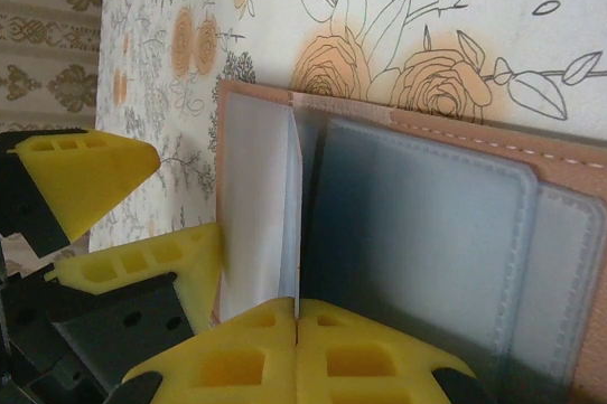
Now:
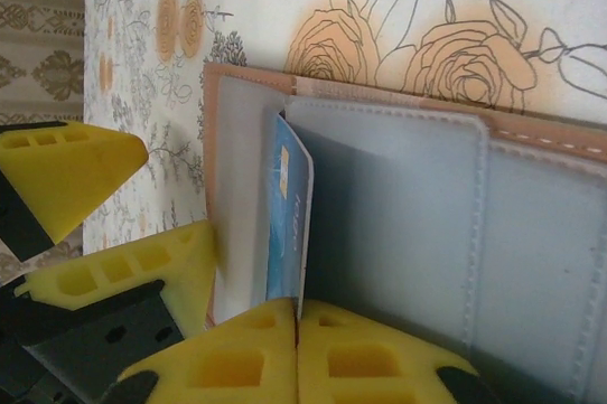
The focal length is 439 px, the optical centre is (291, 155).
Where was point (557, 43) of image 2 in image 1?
[506, 69]
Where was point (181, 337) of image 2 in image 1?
[189, 329]
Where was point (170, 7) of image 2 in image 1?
[186, 27]
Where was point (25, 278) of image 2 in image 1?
[53, 265]
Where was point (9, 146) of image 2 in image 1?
[36, 149]
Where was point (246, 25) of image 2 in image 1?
[257, 46]
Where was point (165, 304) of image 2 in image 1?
[176, 294]
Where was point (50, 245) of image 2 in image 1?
[67, 243]
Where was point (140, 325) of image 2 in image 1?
[153, 312]
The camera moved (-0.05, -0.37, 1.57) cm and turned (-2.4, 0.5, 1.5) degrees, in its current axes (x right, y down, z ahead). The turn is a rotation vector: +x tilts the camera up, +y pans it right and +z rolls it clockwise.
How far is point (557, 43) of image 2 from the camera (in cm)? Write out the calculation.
In image 1: (506, 69)
Lens distortion: small
Corrected for the turn = (506, 69) rotated by (2.4, -0.5, -1.5) degrees = (501, 45)
Parallax in x = 501 - 557 = -56 px
Pixels from centre = 501 - 291 = 210 px
Depth = (focal length * move right - pixels from centre * move ahead) / parallax = (439 * (-0.05) - 210 * 1.57) / (-56) = (-21.95 - 329.7) / (-56) = -351.65 / (-56) = 6.3 cm
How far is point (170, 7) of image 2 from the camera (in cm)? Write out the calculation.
In image 1: (186, 27)
Lens distortion: small
Corrected for the turn = (186, 27) rotated by (2.4, -0.5, -1.5) degrees = (177, 9)
Parallax in x = 177 - 170 = 7 px, too small to triangulate
Estimated depth ≈ 22.2 cm
